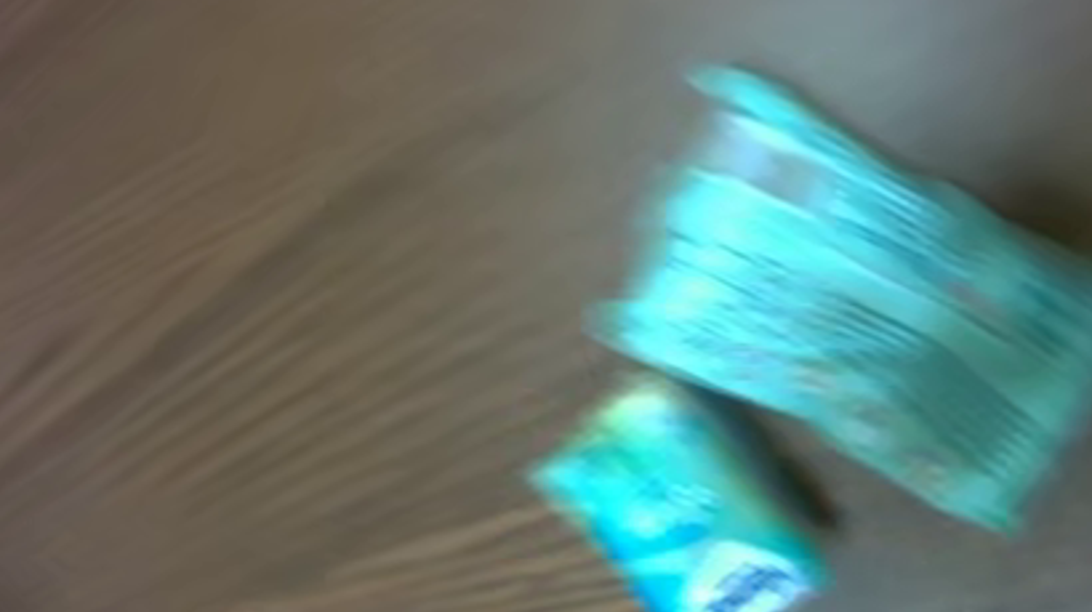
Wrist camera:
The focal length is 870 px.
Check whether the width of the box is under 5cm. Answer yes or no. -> No.
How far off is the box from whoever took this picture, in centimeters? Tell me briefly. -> 23.2cm or so.
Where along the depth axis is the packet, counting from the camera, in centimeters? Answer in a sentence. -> The depth is 20.6cm.
